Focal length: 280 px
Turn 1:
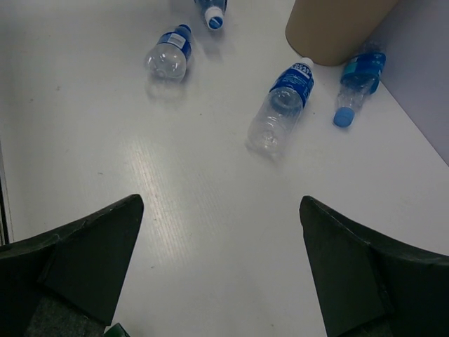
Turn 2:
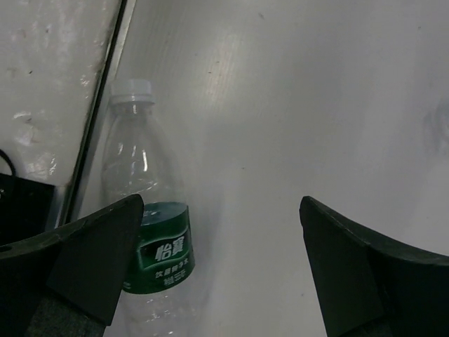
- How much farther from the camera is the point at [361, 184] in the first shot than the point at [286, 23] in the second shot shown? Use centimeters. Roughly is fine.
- 20 cm
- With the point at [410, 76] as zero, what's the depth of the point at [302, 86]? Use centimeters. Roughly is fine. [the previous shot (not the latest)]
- about -9 cm
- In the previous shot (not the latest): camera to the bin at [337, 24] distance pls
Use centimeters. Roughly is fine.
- about 49 cm
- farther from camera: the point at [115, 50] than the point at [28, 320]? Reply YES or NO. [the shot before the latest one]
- YES
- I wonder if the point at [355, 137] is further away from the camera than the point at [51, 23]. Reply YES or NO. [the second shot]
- YES
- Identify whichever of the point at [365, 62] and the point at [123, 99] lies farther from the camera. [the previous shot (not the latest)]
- the point at [365, 62]
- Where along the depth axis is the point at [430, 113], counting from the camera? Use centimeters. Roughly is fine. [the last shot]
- about 31 cm
